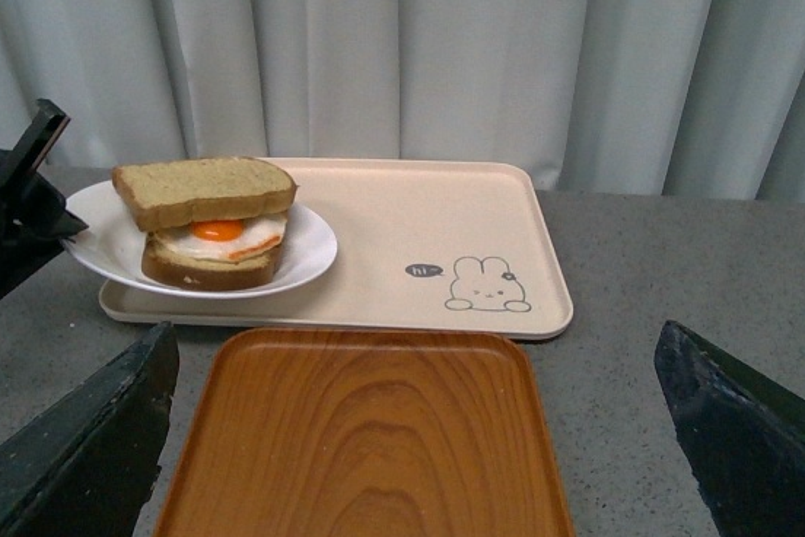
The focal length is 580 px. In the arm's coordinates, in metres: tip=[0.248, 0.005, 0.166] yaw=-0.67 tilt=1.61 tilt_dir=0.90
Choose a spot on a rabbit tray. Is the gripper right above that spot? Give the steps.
Rabbit tray: pixel (446, 248)
Where the gripper would land: below the picture
Gap right in the picture ≈ 0.067 m
Gap up in the picture ≈ 0.376 m
Picture right, in the arm's axes = (cos(yaw), sin(yaw)) = (cos(-0.67), sin(-0.67)) = (0.784, -0.621)
Picture up, in the arm's axes = (-sin(yaw), cos(yaw)) = (0.621, 0.784)
Move = gap right * picture right + gap up * picture up = 0.067 * (0.784, -0.621) + 0.376 * (0.621, 0.784) = (0.286, 0.253) m
New position = tip + move = (0.248, 0.005) + (0.286, 0.253) = (0.534, 0.258) m
Distance to move = sqrt(0.286^2 + 0.253^2) = 0.382 m
Lined up (within 0.02 m)? 0.382 >= 0.02, so no
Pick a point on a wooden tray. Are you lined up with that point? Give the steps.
Wooden tray: pixel (333, 438)
Where the gripper would land: below the picture
Gap right in the picture ≈ -0.030 m
Gap up in the picture ≈ 0.174 m
Picture right, in the arm's axes = (cos(yaw), sin(yaw)) = (cos(-0.67), sin(-0.67)) = (0.784, -0.621)
Picture up, in the arm's axes = (-sin(yaw), cos(yaw)) = (0.621, 0.784)
Move = gap right * picture right + gap up * picture up = -0.030 * (0.784, -0.621) + 0.174 * (0.621, 0.784) = (0.085, 0.155) m
New position = tip + move = (0.248, 0.005) + (0.085, 0.155) = (0.333, 0.160) m
Distance to move = sqrt(0.085^2 + 0.155^2) = 0.177 m
Lined up (within 0.02 m)? 0.177 >= 0.02, so no
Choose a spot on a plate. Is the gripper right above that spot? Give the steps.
Plate: pixel (110, 248)
Where the gripper would land: below the picture
Gap right in the picture ≈ -0.205 m
Gap up in the picture ≈ 0.303 m
Picture right, in the arm's axes = (cos(yaw), sin(yaw)) = (cos(-0.67), sin(-0.67)) = (0.784, -0.621)
Picture up, in the arm's axes = (-sin(yaw), cos(yaw)) = (0.621, 0.784)
Move = gap right * picture right + gap up * picture up = -0.205 * (0.784, -0.621) + 0.303 * (0.621, 0.784) = (0.027, 0.365) m
New position = tip + move = (0.248, 0.005) + (0.027, 0.365) = (0.275, 0.370) m
Distance to move = sqrt(0.027^2 + 0.365^2) = 0.366 m
Lined up (within 0.02 m)? 0.366 >= 0.02, so no
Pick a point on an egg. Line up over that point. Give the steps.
Egg: pixel (222, 241)
Where the gripper would land: below the picture
Gap right in the picture ≈ -0.119 m
Gap up in the picture ≈ 0.313 m
Picture right, in the arm's axes = (cos(yaw), sin(yaw)) = (cos(-0.67), sin(-0.67)) = (0.784, -0.621)
Picture up, in the arm's axes = (-sin(yaw), cos(yaw)) = (0.621, 0.784)
Move = gap right * picture right + gap up * picture up = -0.119 * (0.784, -0.621) + 0.313 * (0.621, 0.784) = (0.101, 0.319) m
New position = tip + move = (0.248, 0.005) + (0.101, 0.319) = (0.349, 0.324) m
Distance to move = sqrt(0.101^2 + 0.319^2) = 0.335 m
Lined up before the move (within 0.02 m)? 0.335 >= 0.02, so no
